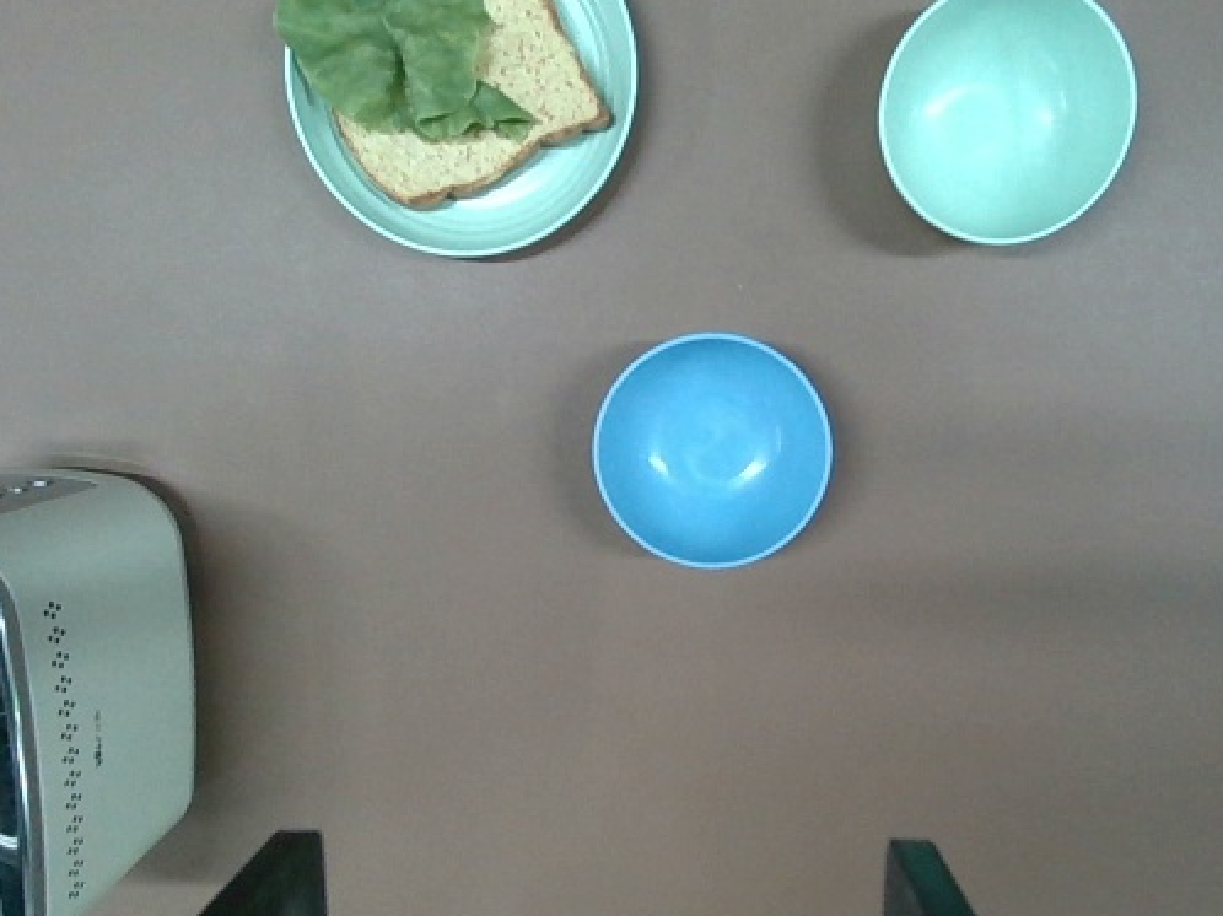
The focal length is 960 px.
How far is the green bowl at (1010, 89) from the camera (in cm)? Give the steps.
True span: about 13.5 cm
Edges: (880, 109), (1135, 109)
Span in pixels = 1135 - 880 = 255 px
Distance from the camera = focal length * true span / span in pixels = 960 * 13.5 / 255 = 50.8 cm
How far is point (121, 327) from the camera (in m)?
0.591
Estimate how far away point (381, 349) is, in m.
0.591
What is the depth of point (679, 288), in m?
0.579
